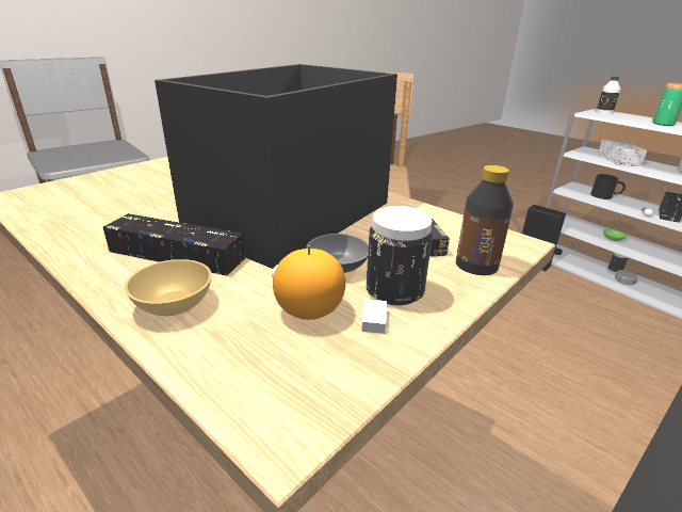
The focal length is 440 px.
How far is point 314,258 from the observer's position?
18.27 inches

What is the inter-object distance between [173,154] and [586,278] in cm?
200.6

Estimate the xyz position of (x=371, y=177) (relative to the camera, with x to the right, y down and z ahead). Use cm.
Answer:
(5.0, -13.0, 72.3)

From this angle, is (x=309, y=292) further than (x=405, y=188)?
No

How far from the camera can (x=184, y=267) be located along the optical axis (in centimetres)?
53.4

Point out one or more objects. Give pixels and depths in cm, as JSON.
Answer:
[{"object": "bowl", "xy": [342, 249], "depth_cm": 62.0}, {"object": "bottle", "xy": [485, 223], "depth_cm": 55.0}, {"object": "box", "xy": [175, 242], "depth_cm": 56.9}]

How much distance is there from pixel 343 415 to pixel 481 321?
0.224 metres

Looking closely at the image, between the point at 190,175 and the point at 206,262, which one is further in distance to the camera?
the point at 190,175

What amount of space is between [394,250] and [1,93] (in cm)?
262.6

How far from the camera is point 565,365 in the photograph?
1.532 metres

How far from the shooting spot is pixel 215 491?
1101 mm

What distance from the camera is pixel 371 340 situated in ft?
1.519

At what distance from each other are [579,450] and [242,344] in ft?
3.893

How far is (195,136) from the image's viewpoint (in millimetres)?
571

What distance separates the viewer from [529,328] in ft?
5.614

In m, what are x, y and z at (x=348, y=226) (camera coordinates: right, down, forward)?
(0.013, -0.048, 0.709)

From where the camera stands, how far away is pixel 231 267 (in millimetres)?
575

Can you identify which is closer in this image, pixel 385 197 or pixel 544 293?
pixel 385 197
